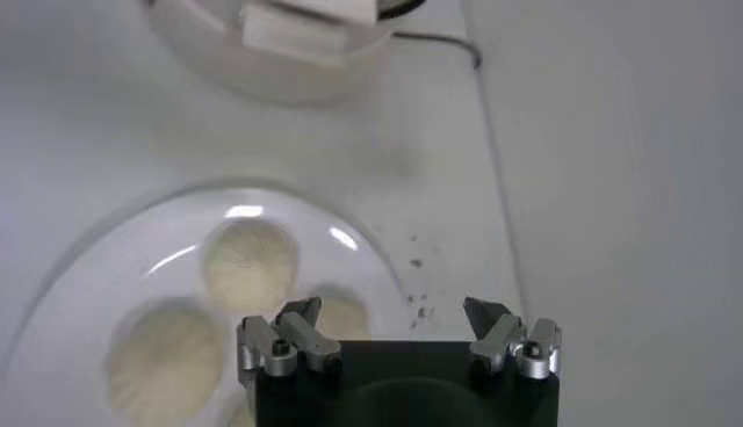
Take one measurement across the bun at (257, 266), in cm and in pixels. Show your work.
Physical size ~ 8.3 cm
Opposite edges: (202, 266), (297, 266)
Size in the image = 297 - 202 = 95 px
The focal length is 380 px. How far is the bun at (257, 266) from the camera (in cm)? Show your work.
Distance from the camera = focal length * physical size / size in the image = 380 * 8.3 / 95 = 33.2 cm
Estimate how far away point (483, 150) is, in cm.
46.8
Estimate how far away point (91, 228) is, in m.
0.315
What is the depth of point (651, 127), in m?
0.379
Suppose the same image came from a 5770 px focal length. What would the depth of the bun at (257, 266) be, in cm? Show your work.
Distance from the camera = focal length * physical size / size in the image = 5770 * 8.3 / 95 = 504.1 cm
